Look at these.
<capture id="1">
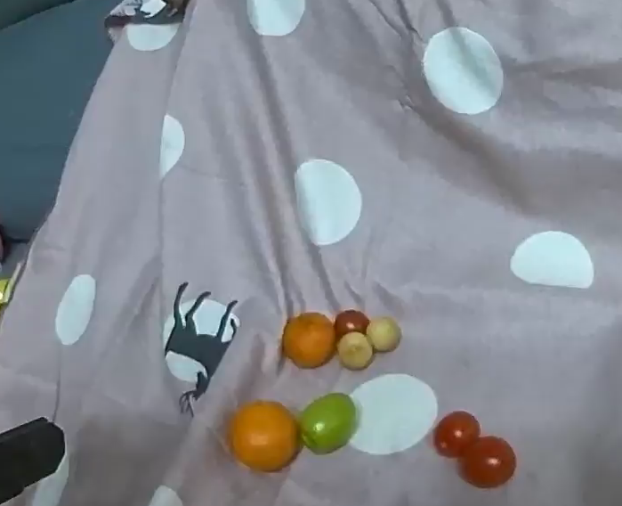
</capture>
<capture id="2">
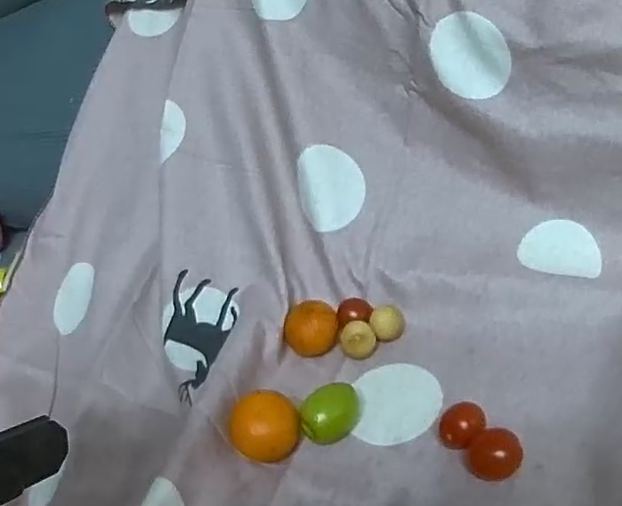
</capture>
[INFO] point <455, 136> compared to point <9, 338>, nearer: Point <455, 136>.
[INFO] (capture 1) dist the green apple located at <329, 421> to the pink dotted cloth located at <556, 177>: 0.257 m.
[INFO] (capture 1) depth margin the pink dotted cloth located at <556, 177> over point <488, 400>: 0.060 m.
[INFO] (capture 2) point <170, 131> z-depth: 0.482 m.
